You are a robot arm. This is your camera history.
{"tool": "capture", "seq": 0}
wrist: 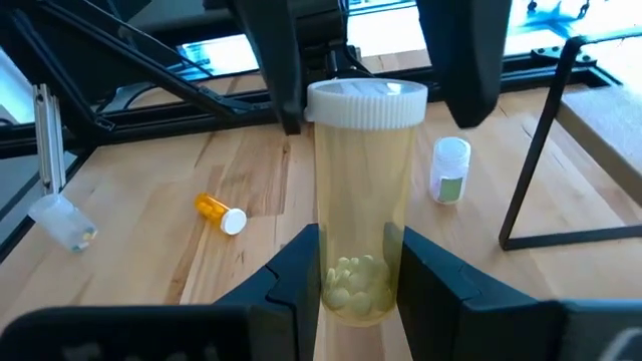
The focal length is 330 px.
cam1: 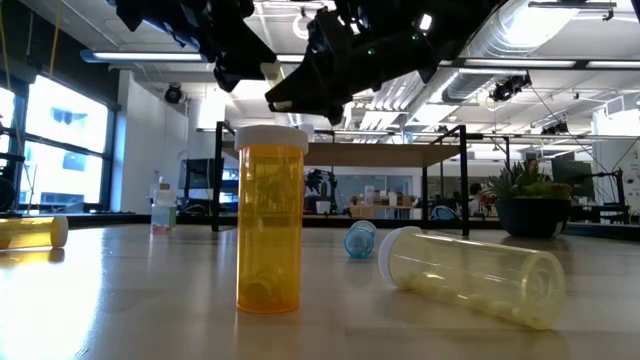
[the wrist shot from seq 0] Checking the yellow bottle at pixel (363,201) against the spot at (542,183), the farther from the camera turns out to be the spot at (542,183).
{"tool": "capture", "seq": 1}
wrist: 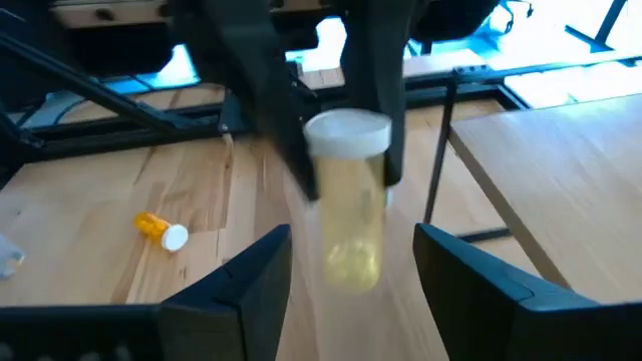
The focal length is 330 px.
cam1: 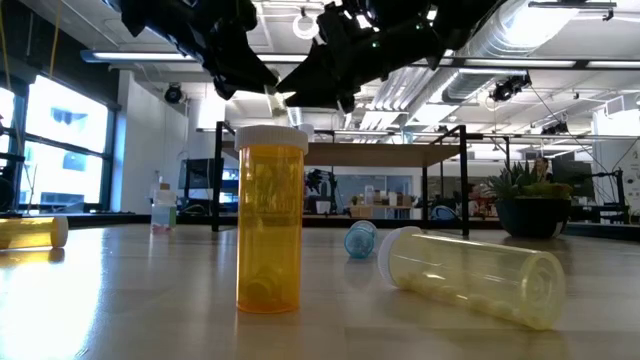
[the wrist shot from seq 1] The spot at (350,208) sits eleven centimetres from the camera.
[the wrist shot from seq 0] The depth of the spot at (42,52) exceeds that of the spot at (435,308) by thirty-four centimetres.
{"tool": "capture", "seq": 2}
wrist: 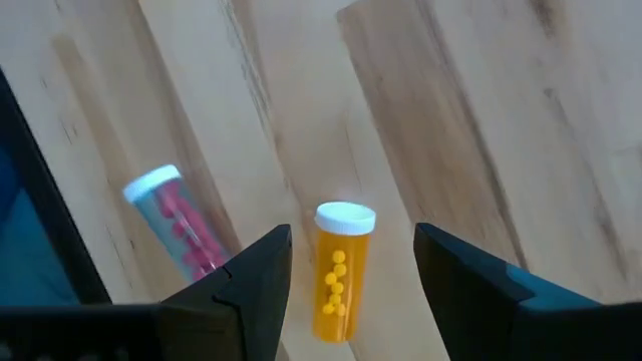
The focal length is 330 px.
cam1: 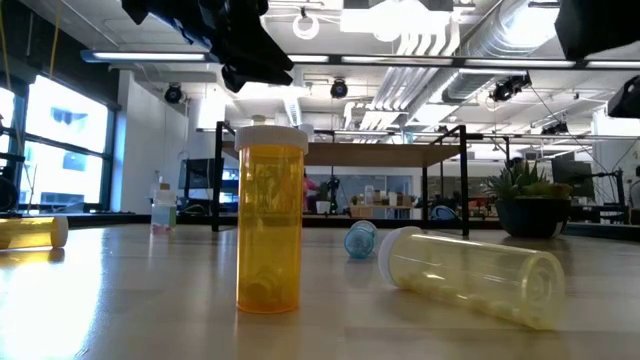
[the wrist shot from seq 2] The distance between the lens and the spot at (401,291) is seventeen centimetres.
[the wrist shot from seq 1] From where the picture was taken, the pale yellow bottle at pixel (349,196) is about eleven centimetres away.
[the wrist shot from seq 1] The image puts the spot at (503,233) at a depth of thirty-three centimetres.
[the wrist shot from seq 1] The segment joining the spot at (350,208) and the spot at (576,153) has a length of seventeen centimetres.
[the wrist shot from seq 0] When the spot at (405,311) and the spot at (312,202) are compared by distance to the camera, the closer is the spot at (405,311).
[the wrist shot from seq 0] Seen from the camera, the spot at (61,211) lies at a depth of thirty-three centimetres.
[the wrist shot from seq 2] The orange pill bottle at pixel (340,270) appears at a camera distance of fifteen centimetres.
